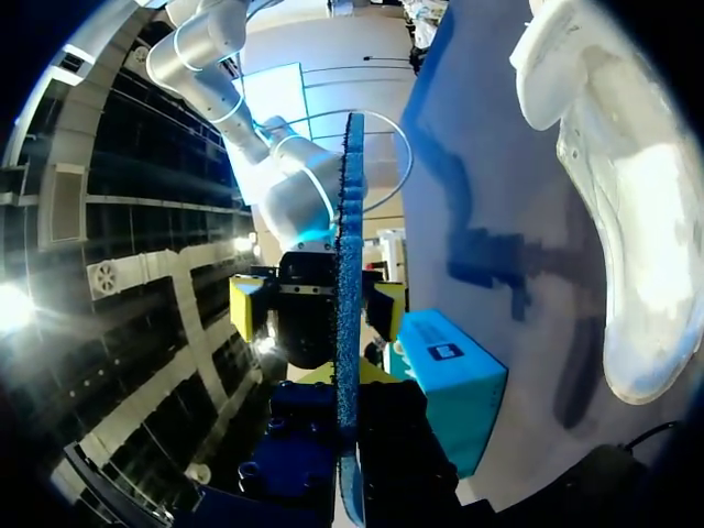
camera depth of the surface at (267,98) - 121 cm
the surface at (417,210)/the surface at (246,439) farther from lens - The surface at (246,439)
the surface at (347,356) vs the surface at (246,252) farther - The surface at (246,252)
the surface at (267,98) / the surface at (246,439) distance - 659 cm
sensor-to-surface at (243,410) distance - 480 cm
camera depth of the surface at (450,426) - 27 cm
